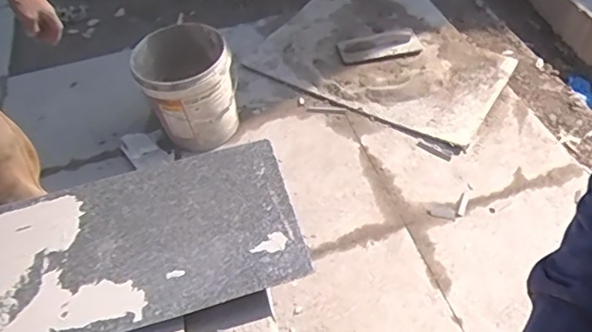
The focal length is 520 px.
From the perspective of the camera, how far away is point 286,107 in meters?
1.828

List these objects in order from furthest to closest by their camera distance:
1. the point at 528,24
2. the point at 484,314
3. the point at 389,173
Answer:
the point at 528,24 > the point at 389,173 > the point at 484,314

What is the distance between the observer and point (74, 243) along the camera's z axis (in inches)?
22.70

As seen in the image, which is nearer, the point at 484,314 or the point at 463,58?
the point at 484,314

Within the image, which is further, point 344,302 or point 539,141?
point 539,141

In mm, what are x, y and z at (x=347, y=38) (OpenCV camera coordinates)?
(206, -506, 2052)

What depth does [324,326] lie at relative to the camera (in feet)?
4.229

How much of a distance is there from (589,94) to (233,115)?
1398mm

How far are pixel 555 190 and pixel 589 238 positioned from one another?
127.5cm

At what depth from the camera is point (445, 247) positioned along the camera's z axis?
1.411 metres

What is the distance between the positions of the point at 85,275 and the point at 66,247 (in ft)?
0.150

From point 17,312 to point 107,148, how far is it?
129.2cm

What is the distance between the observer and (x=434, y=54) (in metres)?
1.932

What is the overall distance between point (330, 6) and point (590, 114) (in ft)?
3.667

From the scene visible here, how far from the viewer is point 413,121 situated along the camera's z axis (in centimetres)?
172.6

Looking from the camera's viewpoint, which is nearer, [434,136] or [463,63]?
[434,136]

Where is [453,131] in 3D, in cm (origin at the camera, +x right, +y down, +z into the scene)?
(51.2, -11.3, 167.7)

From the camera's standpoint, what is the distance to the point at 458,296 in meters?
1.312

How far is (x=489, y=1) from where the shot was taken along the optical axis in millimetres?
2309

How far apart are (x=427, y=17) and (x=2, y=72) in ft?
5.626

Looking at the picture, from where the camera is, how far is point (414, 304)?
4.305 ft

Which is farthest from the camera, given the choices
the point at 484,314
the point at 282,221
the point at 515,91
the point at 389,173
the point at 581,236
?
the point at 515,91

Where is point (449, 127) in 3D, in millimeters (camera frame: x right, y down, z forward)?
(501, -125, 1688)
